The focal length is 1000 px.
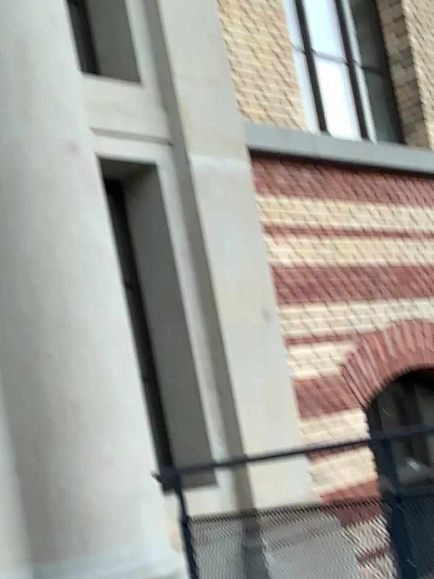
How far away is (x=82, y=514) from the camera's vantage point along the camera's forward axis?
4202mm

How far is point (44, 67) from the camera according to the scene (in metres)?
4.50

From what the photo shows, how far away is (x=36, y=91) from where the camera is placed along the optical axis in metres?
4.46

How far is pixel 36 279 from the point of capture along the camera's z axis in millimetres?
4299

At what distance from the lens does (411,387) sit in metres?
3.31

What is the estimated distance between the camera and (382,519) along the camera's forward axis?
3375 millimetres

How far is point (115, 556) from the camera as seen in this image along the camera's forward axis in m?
4.17

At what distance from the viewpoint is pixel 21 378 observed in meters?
4.28

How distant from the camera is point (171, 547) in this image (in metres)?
4.21
